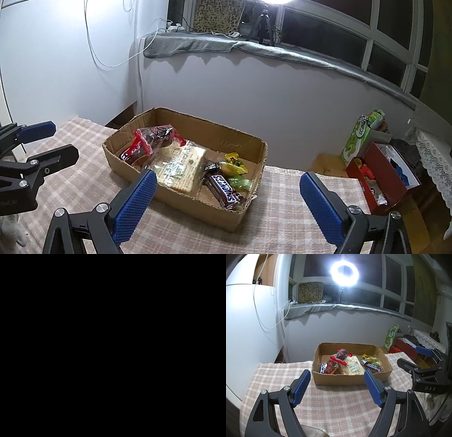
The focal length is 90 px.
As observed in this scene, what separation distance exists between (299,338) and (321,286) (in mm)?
900

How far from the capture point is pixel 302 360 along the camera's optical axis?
81.1 centimetres

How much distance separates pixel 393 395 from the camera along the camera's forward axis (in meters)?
0.061

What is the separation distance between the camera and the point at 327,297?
3.530ft

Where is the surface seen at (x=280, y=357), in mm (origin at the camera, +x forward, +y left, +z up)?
(698, 538, -90)

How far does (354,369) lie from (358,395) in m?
0.088

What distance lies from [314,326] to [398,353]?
0.641 m

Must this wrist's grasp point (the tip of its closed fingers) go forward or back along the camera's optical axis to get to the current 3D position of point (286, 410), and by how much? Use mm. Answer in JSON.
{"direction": "back", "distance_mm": 85}

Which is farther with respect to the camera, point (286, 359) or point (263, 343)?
point (286, 359)

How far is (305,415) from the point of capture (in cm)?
16.2

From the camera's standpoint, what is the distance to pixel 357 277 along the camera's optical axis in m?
0.613

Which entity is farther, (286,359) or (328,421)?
(286,359)

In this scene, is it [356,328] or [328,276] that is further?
[328,276]

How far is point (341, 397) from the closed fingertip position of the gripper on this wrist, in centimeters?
14.3

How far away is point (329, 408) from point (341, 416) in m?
0.039

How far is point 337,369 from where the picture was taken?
0.903ft

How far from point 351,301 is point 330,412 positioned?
59.77 inches

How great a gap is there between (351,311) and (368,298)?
101.5 centimetres

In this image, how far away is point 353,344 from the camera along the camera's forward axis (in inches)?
14.51

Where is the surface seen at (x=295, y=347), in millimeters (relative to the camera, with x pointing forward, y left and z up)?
(731, 381, -4)

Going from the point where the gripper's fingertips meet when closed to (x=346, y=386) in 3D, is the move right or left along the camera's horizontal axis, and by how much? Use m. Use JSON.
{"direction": "right", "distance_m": 0.029}

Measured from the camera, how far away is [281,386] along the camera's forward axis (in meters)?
0.224

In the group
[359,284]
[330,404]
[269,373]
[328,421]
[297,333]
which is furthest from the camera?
[359,284]

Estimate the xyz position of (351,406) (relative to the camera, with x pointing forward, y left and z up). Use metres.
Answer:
(0.198, -0.040, -0.161)

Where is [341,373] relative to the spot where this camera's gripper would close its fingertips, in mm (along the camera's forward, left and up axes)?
(132, -14, -46)

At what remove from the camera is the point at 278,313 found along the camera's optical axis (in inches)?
20.91

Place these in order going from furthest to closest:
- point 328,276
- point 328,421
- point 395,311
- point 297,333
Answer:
point 395,311, point 328,276, point 297,333, point 328,421
